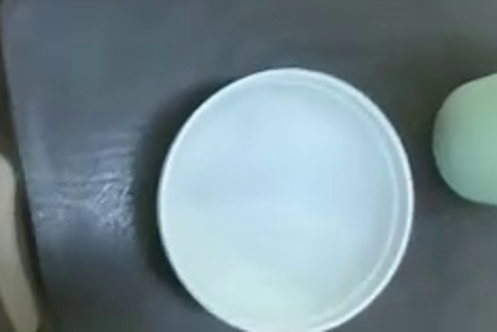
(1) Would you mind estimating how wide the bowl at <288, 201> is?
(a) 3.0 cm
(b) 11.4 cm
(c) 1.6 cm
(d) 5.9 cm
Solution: (b)
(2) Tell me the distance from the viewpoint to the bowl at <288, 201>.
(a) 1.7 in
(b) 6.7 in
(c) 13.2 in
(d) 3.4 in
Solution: (c)
